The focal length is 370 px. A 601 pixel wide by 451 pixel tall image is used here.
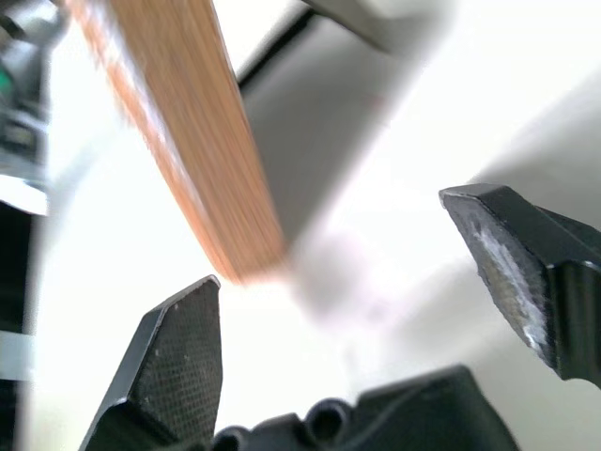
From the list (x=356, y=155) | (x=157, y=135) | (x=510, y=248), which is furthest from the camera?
(x=356, y=155)

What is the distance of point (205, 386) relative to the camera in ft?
0.275

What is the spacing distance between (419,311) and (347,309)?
2.2 cm

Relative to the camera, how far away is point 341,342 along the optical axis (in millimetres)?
115

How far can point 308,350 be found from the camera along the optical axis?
0.117 metres

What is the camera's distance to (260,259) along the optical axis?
0.407ft

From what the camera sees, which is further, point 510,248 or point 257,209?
point 257,209

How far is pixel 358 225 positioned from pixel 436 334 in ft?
0.147

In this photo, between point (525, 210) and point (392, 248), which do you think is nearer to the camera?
point (525, 210)

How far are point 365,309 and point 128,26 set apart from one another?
10.2 centimetres

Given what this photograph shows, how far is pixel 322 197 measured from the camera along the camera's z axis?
0.465 feet

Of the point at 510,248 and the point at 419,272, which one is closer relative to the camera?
the point at 510,248

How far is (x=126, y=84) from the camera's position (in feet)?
0.314

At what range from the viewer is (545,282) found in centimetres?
6.3

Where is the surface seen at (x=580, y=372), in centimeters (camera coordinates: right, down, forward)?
(5.1, 2.6, 6.6)

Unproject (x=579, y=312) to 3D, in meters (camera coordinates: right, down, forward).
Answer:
(0.048, 0.015, 0.062)

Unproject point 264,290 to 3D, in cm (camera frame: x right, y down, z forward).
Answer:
(-1.1, 2.4, 13.4)

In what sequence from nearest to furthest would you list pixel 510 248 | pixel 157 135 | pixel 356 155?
pixel 510 248, pixel 157 135, pixel 356 155

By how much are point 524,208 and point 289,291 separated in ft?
0.259

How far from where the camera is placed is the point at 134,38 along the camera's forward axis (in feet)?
0.299

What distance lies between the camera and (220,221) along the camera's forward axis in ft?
0.375

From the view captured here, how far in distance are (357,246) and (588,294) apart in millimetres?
74
